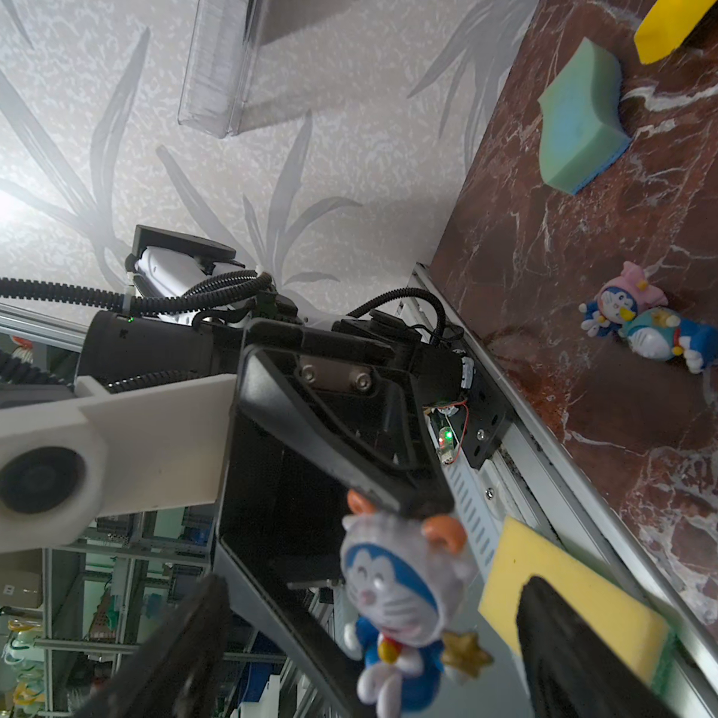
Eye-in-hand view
- What forward advance puts the fingertips level with the teal figurine at 668,335? In metres, please. No need to be exact. Tell me briefly.
- Still 0.14 metres.
- Along the approach axis, how far is the pink figurine at 615,304 ahead of the jaws? In metres, please. No need to be exact. Tell me briefly.
- About 0.18 metres, forward only.
- Tell me if the teal figurine at 668,335 is further right than the fingers. Return a boolean.
- true
- Could you tell me the side and height adjustment to line the gripper up with the pink figurine at 615,304? In metres, please. No need to be exact. Tell me briefly.
- Jog 0.16 metres right and 0.00 metres up.
